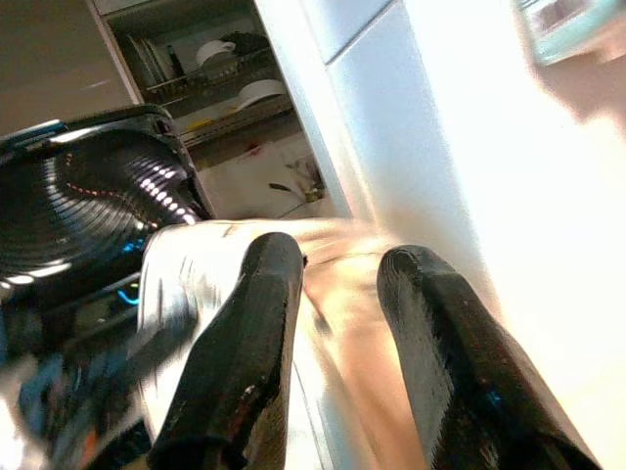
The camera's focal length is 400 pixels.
Input: Distance from pixel [253, 333] to pixel [400, 266]? Use meters. Return JSON.
Output: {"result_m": 0.041}
Input: How far does the camera sit from pixel [485, 55]? Use meters. Return JSON.
Output: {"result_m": 0.194}
Input: Pixel [253, 333] or pixel [377, 60], farther from camera? Return JSON.
Output: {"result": "pixel [377, 60]"}
Input: In this picture, how far from the camera is pixel [65, 166]? Use meters. Return JSON.
Output: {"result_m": 0.721}
Input: Pixel [94, 187] is how far from the camera? Use meters. Return JSON.
Output: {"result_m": 0.746}
Input: Please verify whether the lens is less than 0.09 meters from pixel [247, 301]. Return JSON.
Output: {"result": true}
Input: Looking at this photo, what's the depth of pixel [400, 266]? Use meters. Return JSON.
Output: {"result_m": 0.091}
